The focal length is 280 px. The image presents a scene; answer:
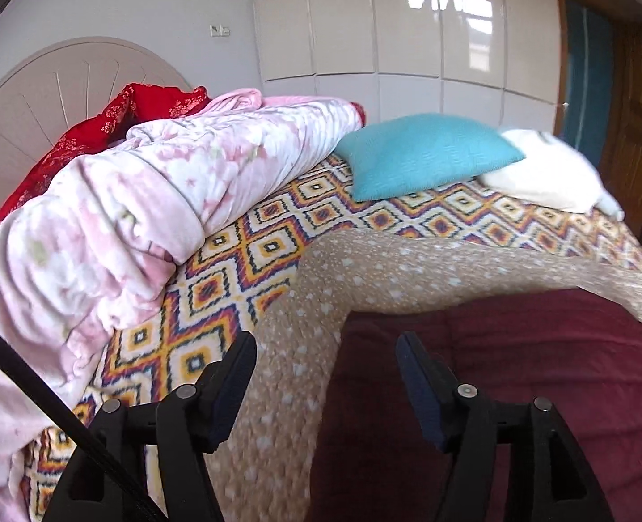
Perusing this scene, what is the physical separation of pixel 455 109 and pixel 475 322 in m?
1.795

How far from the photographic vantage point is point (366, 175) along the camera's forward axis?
56.5 centimetres

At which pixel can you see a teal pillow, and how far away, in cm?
[424,154], 54.1 cm

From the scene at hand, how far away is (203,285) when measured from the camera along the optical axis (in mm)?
436

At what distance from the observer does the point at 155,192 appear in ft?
1.207

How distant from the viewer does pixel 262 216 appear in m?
0.596

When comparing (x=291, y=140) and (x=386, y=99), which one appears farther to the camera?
(x=386, y=99)

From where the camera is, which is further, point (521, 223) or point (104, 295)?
point (521, 223)

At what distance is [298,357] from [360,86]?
6.067ft

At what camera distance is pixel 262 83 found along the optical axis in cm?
175.4

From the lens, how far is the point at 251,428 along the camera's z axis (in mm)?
244

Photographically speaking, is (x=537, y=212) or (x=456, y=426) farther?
(x=537, y=212)

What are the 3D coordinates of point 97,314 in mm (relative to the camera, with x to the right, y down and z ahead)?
(-369, 85, 337)

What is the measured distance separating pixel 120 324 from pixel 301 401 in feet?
1.064

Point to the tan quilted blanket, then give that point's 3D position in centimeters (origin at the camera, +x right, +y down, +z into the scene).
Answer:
[397, 275], at (11.6, 2.2, 40.8)

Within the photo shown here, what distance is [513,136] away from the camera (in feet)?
1.710

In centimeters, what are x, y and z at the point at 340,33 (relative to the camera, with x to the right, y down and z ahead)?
(11.4, -150.3, 135.7)

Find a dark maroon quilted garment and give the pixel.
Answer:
(531,369)

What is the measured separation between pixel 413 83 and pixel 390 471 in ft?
6.379

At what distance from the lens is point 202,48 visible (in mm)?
1128

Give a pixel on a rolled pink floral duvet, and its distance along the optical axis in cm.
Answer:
(120, 217), 33.4 cm
